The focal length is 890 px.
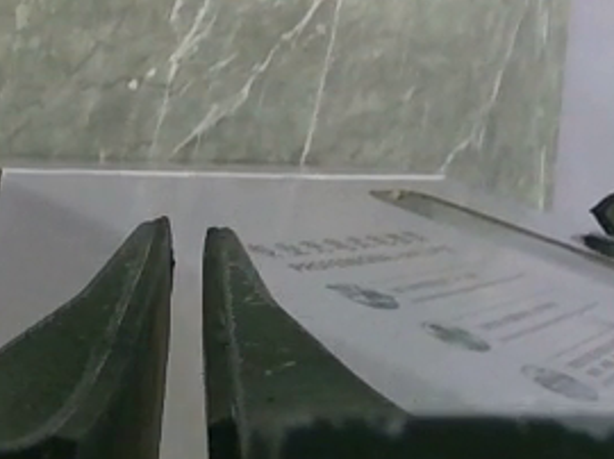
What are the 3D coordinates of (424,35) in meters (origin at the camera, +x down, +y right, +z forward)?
(-0.114, 0.068, 0.519)

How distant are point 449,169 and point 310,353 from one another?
1.628 ft

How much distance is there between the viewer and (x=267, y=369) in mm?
89

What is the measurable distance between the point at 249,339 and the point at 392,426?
0.062m

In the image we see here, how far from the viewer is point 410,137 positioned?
523 millimetres

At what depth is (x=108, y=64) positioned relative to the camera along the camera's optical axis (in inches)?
12.00

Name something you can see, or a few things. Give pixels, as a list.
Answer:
- lid (476, 305)

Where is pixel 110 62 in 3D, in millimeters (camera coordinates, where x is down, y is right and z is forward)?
(-59, -69, 306)

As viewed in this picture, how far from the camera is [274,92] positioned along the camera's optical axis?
39.6 cm

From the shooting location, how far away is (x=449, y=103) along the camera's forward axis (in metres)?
0.565

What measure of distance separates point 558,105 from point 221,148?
461mm

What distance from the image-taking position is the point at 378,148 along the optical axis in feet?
1.612

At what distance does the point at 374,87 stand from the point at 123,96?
19.3 cm

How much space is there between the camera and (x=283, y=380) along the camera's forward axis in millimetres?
86

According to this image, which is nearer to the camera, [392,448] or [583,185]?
[392,448]

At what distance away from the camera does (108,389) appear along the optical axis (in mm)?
82
